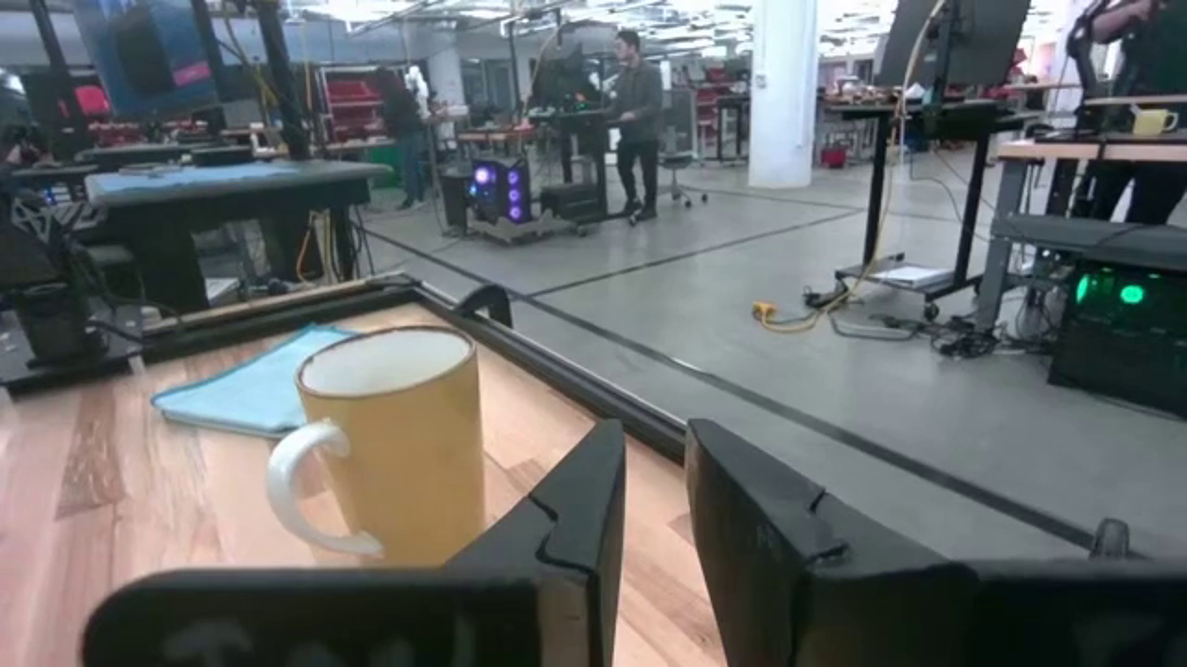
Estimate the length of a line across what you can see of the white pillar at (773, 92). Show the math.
Real size ≈ 51.8 cm
Edge pixels: (751, 92), (814, 94)
Size in the image = √((814 − 751)² + (94 − 92)²) = 63 px
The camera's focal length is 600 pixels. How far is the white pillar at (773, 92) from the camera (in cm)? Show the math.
Depth = focal length × real size ÷ size in the image = 600 × 51.8 ÷ 63 = 493.3 cm
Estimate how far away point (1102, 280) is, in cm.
207.7
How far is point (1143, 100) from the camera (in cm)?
230.7
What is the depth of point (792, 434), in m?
2.004
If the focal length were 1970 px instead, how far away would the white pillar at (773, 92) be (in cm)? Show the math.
Depth = focal length × real size ÷ size in the image = 1970 × 51.8 ÷ 63 = 1619.8 cm
